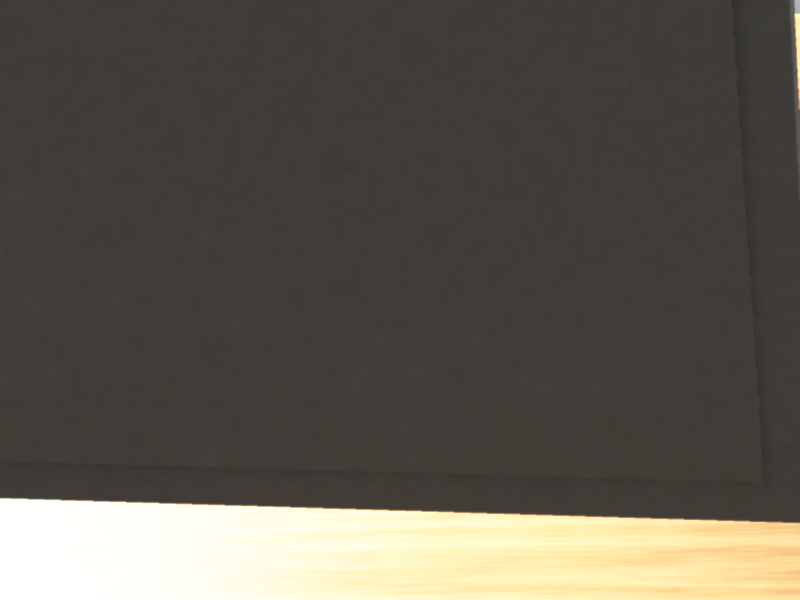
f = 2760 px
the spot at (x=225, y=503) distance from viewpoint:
0.534 m
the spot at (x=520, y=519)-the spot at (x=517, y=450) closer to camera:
the spot at (x=517, y=450)
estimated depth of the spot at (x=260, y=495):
0.531 m
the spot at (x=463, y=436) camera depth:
0.510 m
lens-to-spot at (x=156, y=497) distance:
0.537 m
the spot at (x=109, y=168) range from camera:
0.482 m
